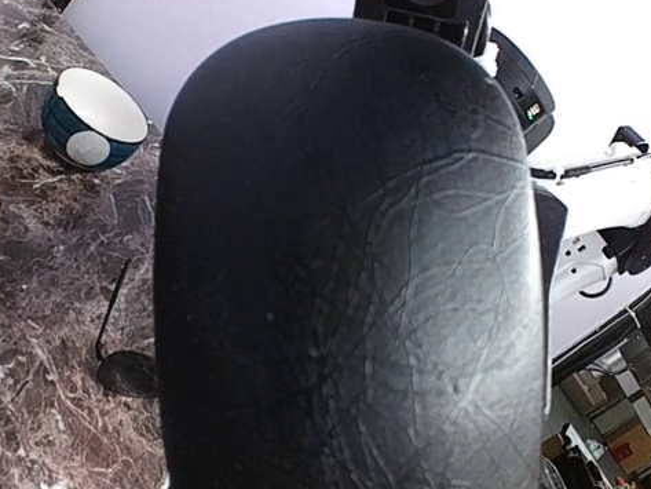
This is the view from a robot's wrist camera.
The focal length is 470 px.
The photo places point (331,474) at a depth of 59 mm.
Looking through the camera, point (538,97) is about 202 mm away.
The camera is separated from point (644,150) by 351 mm.
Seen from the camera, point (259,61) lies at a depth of 69 mm.
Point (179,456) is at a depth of 64 mm.
